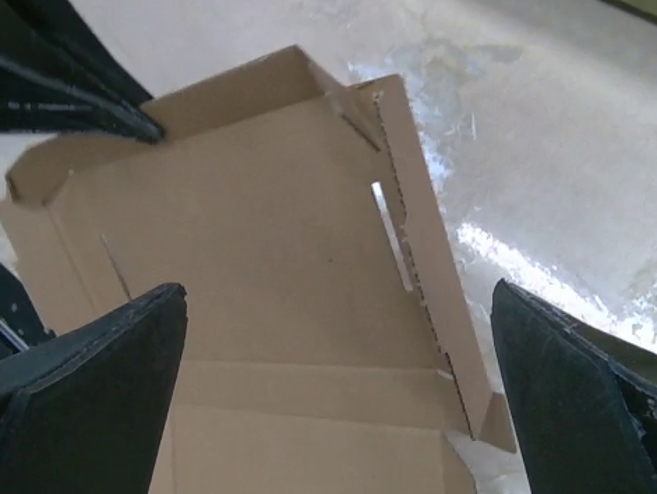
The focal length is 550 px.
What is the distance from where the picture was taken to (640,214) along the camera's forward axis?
32.3 centimetres

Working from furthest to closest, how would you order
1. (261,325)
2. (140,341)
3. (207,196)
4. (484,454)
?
1. (484,454)
2. (261,325)
3. (207,196)
4. (140,341)

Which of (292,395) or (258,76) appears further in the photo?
(292,395)

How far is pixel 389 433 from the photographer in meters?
0.287

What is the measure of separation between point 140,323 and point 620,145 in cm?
31.6

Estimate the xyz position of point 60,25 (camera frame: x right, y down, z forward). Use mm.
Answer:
(-101, -84, 205)

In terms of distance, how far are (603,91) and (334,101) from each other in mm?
218

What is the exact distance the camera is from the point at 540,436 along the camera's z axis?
11.2cm

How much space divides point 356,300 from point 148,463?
0.144 meters

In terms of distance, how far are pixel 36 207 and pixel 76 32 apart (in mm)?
153

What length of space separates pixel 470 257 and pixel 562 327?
24.2 cm

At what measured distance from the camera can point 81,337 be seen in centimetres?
10.3

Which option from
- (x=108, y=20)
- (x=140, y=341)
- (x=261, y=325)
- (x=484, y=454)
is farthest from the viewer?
(x=108, y=20)

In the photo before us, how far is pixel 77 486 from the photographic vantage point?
0.091m

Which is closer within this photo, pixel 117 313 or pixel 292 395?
pixel 117 313

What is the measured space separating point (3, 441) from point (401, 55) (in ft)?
1.142

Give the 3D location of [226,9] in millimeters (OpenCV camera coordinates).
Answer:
(-76, -177, 403)

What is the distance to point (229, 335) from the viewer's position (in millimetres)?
307

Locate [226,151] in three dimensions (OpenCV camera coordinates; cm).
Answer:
(-4.6, -4.4, 25.0)

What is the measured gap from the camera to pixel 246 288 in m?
0.284

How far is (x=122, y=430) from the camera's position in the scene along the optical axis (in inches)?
4.25

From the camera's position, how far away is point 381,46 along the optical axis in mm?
372
